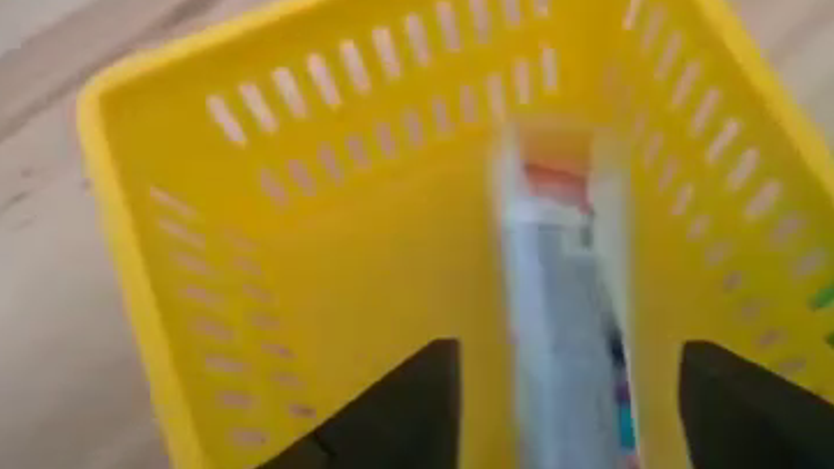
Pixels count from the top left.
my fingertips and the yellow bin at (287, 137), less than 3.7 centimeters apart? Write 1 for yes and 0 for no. 0
